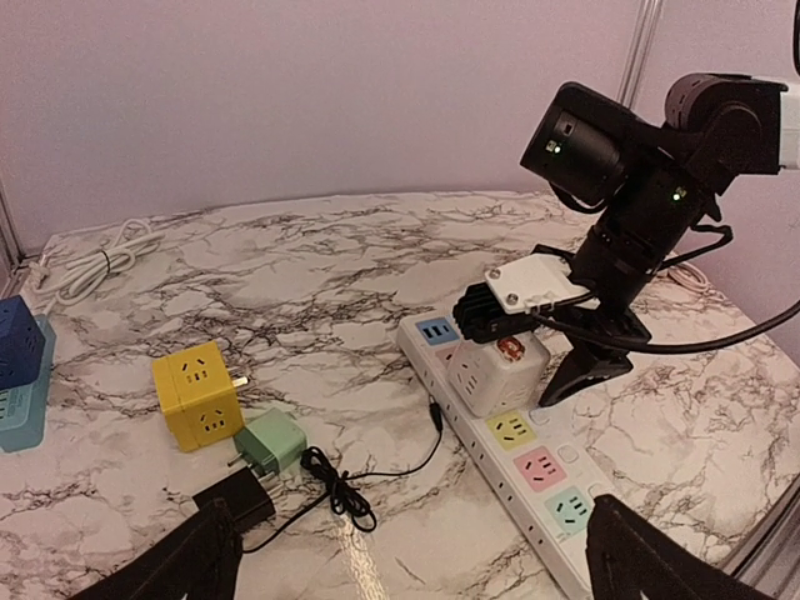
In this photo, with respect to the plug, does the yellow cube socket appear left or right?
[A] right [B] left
[B]
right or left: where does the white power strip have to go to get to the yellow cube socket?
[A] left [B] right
[A]
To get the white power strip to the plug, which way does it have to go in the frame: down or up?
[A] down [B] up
[B]
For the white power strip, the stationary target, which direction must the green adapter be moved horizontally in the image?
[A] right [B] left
[A]
